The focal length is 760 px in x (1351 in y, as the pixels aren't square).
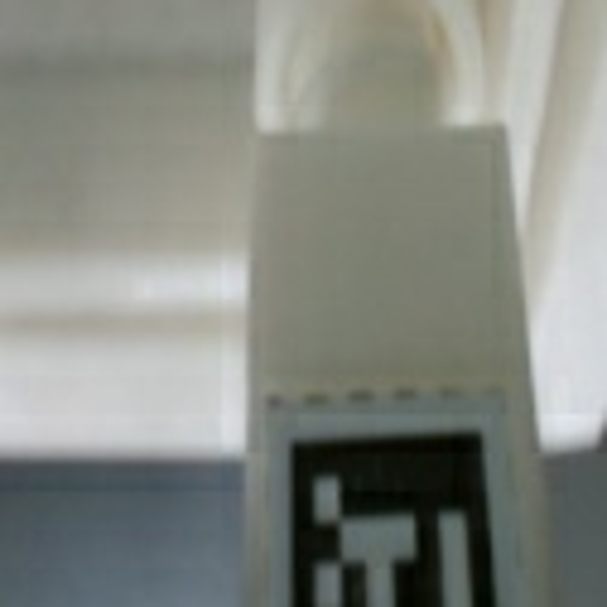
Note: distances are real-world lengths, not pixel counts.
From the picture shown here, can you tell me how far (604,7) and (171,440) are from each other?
0.090m

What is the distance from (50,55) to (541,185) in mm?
88

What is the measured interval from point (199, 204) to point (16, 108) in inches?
1.42

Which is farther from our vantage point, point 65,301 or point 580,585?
point 580,585

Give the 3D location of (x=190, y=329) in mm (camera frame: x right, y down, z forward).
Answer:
(-20, 3, 135)

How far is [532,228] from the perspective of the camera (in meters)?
0.124

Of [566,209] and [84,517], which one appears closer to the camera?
[566,209]

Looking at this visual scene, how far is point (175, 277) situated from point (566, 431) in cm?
7.7

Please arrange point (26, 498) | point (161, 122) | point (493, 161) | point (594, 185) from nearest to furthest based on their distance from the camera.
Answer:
point (493, 161)
point (594, 185)
point (161, 122)
point (26, 498)

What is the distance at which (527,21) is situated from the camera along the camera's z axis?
106 mm

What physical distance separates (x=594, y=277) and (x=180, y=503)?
12.8cm

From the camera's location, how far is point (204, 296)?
131 millimetres

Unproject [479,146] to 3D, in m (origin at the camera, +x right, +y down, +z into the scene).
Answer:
(0.019, -0.010, 0.083)

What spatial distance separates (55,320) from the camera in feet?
0.438

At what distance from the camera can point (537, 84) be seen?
110mm

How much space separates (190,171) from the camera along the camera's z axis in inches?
5.38

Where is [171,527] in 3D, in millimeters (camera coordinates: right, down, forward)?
(-38, 37, 223)

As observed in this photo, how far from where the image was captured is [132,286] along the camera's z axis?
13.1cm

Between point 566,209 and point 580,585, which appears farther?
point 580,585

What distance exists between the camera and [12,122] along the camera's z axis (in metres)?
0.140

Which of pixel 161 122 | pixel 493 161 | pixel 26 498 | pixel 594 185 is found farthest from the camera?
pixel 26 498

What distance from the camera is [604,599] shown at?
247 millimetres

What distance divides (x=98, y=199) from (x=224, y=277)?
2.4 cm
